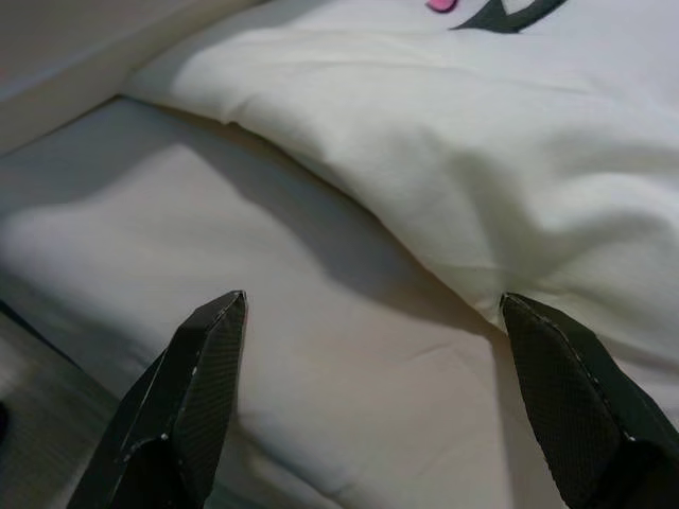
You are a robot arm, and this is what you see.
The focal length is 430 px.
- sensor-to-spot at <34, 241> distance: 14 cm.
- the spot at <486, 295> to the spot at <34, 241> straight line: 14 cm.
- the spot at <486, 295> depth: 11 cm.
